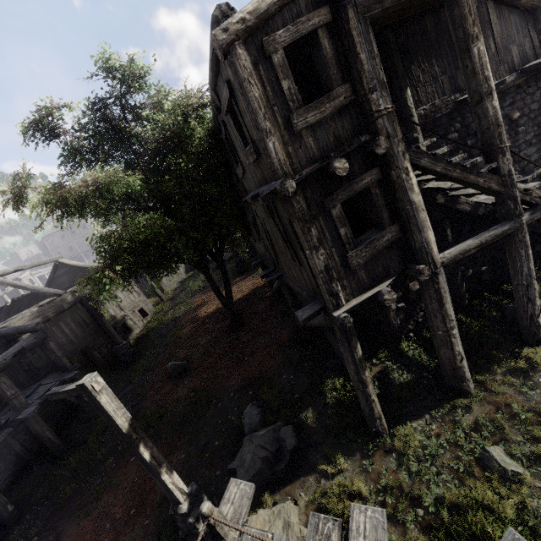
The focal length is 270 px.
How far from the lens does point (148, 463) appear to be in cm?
561

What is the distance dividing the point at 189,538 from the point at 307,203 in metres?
7.81

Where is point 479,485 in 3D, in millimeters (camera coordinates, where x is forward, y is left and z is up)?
(4957, -3834, -3942)

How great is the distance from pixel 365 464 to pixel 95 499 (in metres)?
8.71

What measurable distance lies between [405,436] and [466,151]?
8016 millimetres

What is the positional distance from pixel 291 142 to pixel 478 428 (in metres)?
7.18

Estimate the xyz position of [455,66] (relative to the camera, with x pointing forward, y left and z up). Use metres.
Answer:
(7.46, -5.10, 5.63)

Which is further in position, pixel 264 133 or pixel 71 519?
pixel 71 519

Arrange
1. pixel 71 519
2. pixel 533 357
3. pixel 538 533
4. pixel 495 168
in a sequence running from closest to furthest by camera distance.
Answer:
pixel 538 533, pixel 495 168, pixel 533 357, pixel 71 519

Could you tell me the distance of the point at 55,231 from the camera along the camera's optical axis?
5341 cm

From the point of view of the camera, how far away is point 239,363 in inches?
463

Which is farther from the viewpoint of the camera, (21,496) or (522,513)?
(21,496)

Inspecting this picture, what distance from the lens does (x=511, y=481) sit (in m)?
4.91

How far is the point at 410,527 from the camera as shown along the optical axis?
495cm

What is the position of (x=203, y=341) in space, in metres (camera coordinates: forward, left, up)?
(15.25, 3.79, -3.98)

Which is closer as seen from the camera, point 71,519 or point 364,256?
point 364,256

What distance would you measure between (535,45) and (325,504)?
13.4 meters

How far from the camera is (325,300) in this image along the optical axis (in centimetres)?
576

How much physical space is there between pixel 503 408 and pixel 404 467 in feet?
8.48

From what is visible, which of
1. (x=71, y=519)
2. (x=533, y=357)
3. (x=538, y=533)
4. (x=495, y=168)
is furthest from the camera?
(x=71, y=519)

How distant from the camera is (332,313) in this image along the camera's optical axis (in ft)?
18.5

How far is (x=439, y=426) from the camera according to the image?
6230mm

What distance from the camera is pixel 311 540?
12.8 ft
